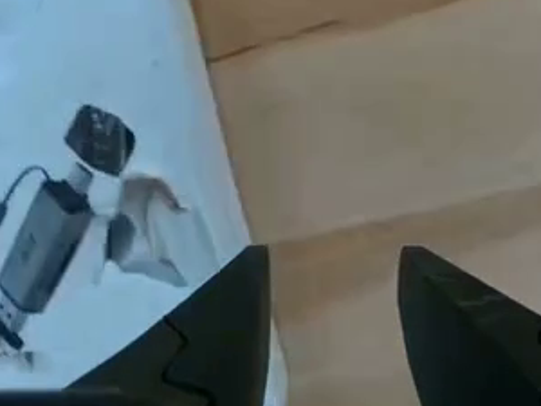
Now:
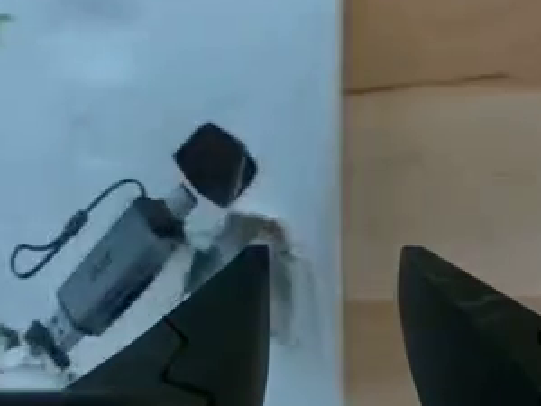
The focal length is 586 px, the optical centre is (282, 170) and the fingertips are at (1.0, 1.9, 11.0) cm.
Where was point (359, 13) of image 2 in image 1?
out of view
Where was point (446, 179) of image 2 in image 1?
[311, 119]
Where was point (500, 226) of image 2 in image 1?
[370, 151]
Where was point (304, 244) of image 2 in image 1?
[188, 194]
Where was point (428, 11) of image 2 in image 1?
out of view
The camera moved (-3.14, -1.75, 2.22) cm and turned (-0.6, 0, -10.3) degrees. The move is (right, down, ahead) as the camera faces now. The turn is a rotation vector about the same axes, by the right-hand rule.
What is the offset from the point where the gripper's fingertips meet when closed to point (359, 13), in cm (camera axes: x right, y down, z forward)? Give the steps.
In image 1: out of view, so can't triangulate
Depth by eye ≈ 13.7 cm
Right of the camera = (x - centre x) * depth / focal length = (359 - 282) * 13.7 / 586 = 1.8 cm
Down from the camera = (y - centre y) * depth / focal length = (13 - 170) * 13.7 / 586 = -3.7 cm
Offset = (right, down, depth) - fingertips = (1.8, -3.7, 13.7) - (1.0, 1.9, 11.0) = (0.8, -5.6, 2.7) cm
If I closed now, would that point be between the fingertips? no
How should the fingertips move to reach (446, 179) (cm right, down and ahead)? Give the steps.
In image 1: (311, 119)
Lens distortion: small
Corrected for the turn = (311, 119) rotated by (0.6, 0, 10.3) degrees = (320, 119)
Shift in x = 320 - 446 = -126 px
Pixels from centre = 320 - 282 = 38 px
Depth = (focal length * move right - pixels from centre * move ahead) / shift = (586 * (-3.14) - 38 * 2.22) / (-126) = (-1840.04 - 84.36) / (-126) = -1924.4 / (-126) = 15.3 cm
Right of the camera = (x - centre x) * depth / focal length = (446 - 282) * 15.3 / 586 = 4.3 cm
Down from the camera = (y - centre y) * depth / focal length = (179 - 170) * 15.3 / 586 = 0.2 cm
Offset = (right, down, depth) - fingertips = (4.3, 0.2, 15.3) - (1.0, 1.9, 11.0) = (3.3, -1.7, 4.3) cm
If I closed now, would that point be between the fingertips? no
